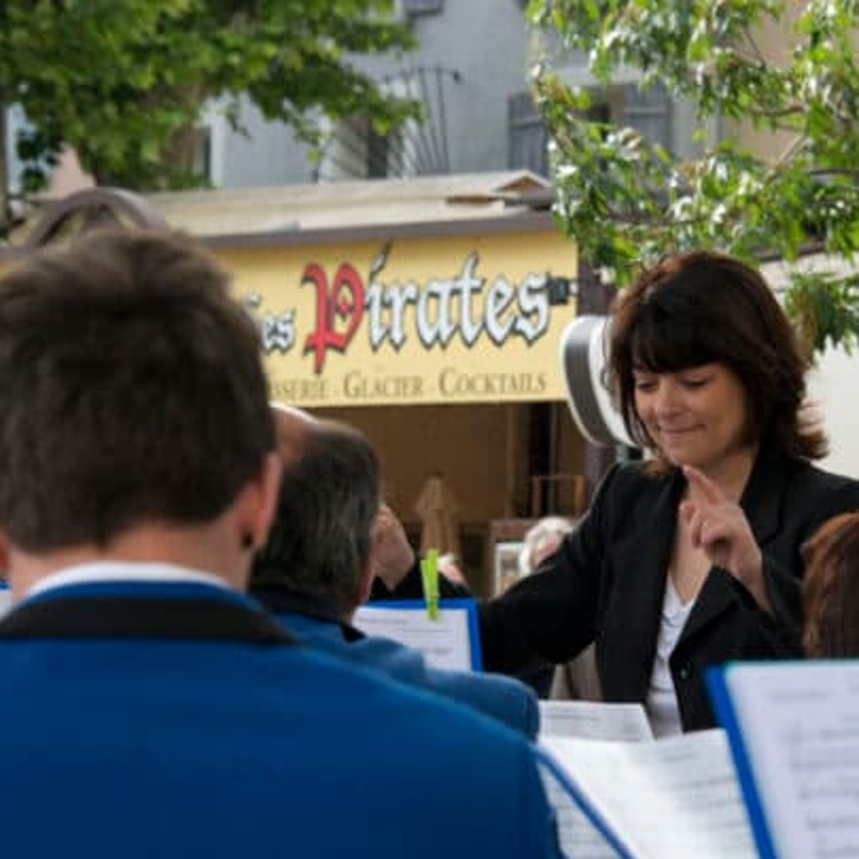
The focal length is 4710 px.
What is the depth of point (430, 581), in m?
7.708
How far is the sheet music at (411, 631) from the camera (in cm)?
761.0
